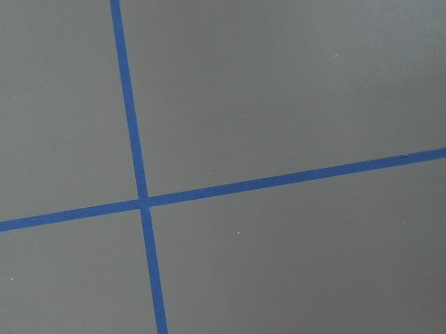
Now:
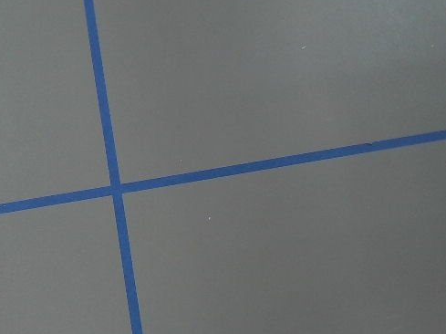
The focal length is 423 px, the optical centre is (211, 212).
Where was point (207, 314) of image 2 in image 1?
[236, 330]
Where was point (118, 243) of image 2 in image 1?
[145, 257]
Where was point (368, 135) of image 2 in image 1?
[404, 147]
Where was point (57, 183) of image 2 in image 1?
[85, 196]
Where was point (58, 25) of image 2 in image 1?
[85, 35]
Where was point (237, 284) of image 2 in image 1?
[266, 300]
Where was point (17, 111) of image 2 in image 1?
[45, 123]
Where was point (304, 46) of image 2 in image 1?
[336, 55]
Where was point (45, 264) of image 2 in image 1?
[72, 278]
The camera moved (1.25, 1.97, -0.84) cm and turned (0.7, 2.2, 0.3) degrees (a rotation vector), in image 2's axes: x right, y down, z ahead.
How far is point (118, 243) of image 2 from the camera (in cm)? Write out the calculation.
In image 1: (145, 257)
Lens distortion: small
With the camera's turn undone = (145, 257) rotated by (-0.7, -2.2, -0.3) degrees = (128, 263)
Parallax in y = 263 - 243 = 20 px
Pixels from centre = 263 - 212 = 51 px
Depth = (focal length * move down - pixels from centre * move ahead) / parallax = (423 * 1.97 - 51 * (-0.84)) / 20 = (833.31 - (-42.84)) / 20 = 876.15 / 20 = 43.8 cm
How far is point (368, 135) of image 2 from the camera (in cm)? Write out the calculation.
In image 1: (404, 147)
Lens distortion: small
With the camera's turn undone = (404, 147) rotated by (-0.7, -2.2, -0.3) degrees = (384, 152)
Parallax in y = 152 - 135 = 17 px
Pixels from centre = 152 - 212 = -60 px
Depth = (focal length * move down - pixels from centre * move ahead) / parallax = (423 * 1.97 - (-60) * (-0.84)) / 17 = (833.31 - 50.4) / 17 = 782.91 / 17 = 46.1 cm
